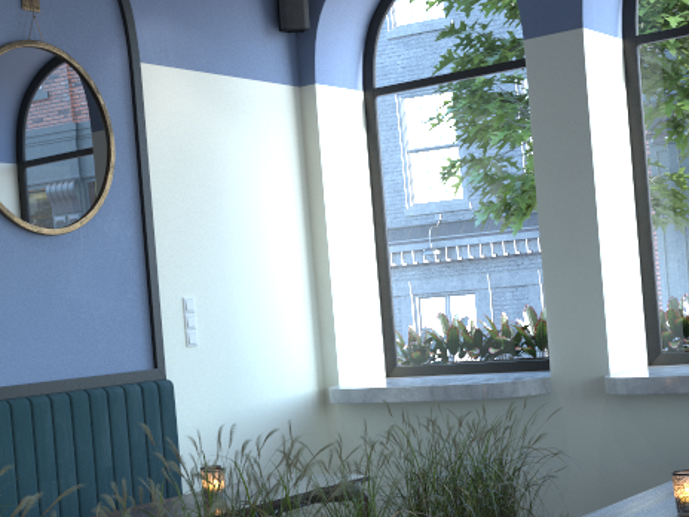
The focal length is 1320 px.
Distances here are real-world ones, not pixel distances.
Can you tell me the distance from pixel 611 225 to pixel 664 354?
75 cm

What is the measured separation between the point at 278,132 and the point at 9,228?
6.59 ft

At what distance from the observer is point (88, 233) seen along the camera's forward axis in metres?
6.00

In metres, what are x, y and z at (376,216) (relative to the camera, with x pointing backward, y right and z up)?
(-7.72, 0.19, 0.25)

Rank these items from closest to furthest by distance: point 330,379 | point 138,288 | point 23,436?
point 23,436, point 138,288, point 330,379

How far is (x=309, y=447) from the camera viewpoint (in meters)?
7.20

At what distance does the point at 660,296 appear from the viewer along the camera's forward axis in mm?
6749

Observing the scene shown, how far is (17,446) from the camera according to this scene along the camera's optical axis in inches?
214

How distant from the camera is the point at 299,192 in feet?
24.1

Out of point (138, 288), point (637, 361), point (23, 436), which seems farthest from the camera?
point (637, 361)

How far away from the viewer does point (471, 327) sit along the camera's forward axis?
739 cm

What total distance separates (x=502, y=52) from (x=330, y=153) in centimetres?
110

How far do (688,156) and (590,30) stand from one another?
2.67 ft

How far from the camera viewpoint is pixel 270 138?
23.5 feet

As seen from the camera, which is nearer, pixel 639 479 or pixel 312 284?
pixel 639 479

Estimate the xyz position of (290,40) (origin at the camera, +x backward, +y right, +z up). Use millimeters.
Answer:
(-7396, -303, 1209)

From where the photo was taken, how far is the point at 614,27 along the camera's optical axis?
22.1ft

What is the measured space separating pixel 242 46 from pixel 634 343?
2567mm

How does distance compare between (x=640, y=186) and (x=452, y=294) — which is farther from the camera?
(x=452, y=294)

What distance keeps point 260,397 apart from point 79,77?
1935 millimetres

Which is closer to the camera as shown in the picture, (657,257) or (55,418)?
(55,418)

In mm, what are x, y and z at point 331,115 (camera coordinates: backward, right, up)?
(-7476, -72, 806)

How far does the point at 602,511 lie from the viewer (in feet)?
12.6
